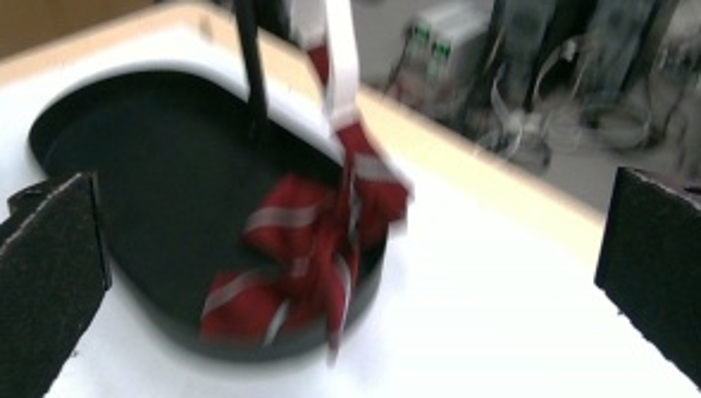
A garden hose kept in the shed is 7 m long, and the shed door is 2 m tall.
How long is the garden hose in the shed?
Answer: The garden hose is 7 m long.
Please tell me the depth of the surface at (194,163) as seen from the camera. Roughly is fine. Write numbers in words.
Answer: thirty-eight centimetres
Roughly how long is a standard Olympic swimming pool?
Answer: 50 metres
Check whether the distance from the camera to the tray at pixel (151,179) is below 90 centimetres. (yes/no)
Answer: yes
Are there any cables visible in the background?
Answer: Yes
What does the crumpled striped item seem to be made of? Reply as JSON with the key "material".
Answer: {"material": "fabric"}
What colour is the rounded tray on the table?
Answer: Black
